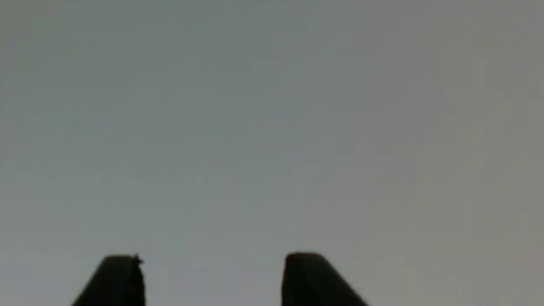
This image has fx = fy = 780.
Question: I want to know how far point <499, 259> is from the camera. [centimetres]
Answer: 49.8

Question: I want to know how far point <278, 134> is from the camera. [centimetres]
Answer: 49.3

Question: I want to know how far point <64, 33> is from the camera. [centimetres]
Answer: 48.8

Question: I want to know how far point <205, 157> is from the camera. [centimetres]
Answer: 49.3

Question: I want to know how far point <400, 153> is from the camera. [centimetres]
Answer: 49.6

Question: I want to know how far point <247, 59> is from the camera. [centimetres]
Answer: 49.1

